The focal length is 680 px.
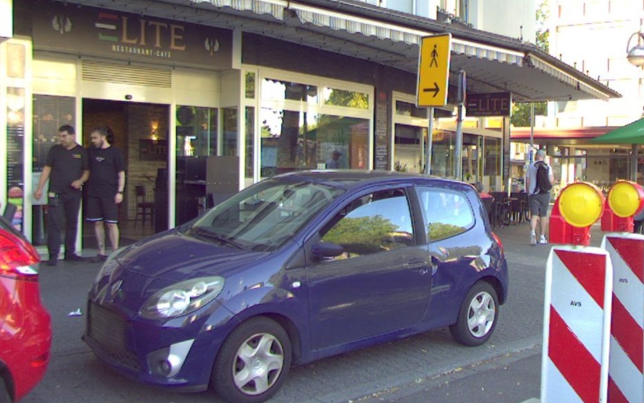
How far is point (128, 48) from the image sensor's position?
9821mm

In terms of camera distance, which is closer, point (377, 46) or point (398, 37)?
point (398, 37)

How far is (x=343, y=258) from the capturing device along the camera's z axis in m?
4.91

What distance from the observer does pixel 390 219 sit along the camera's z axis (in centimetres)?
649

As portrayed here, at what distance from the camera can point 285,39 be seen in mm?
11638

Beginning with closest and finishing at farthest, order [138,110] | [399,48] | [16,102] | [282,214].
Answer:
[282,214], [16,102], [399,48], [138,110]

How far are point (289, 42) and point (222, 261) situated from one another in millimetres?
7864

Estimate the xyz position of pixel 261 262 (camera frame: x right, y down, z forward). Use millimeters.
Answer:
(-394, 384, 4481)

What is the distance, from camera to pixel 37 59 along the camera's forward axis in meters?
9.86

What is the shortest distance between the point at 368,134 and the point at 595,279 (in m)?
5.75

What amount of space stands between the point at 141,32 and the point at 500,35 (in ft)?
19.4

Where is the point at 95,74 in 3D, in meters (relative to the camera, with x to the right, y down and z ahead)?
(-3.37, -1.83, 10.33)

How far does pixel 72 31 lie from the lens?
9.39 meters

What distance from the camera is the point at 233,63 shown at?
36.0ft

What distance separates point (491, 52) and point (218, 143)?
4.96 metres

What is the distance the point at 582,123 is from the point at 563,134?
0.98 metres

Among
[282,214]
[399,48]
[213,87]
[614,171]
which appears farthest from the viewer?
[614,171]

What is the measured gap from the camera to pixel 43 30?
9.16 metres

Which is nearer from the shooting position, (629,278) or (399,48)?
(629,278)

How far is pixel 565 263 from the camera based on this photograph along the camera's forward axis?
10331 millimetres

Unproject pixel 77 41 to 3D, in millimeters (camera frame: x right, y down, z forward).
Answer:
(-3328, -2110, 9432)

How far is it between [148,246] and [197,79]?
267 inches

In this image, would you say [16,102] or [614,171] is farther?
[614,171]
